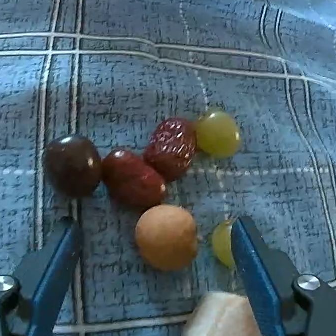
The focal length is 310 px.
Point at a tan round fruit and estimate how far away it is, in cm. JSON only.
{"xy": [166, 237], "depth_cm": 11.6}
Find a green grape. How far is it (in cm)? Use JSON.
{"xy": [223, 243], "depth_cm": 12.8}
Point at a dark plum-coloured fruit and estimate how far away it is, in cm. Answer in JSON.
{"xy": [73, 165], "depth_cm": 11.7}
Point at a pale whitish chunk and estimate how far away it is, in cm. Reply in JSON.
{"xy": [223, 332], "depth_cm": 9.7}
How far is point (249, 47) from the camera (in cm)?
20.7
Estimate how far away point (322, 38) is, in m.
0.244
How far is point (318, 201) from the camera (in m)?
0.163
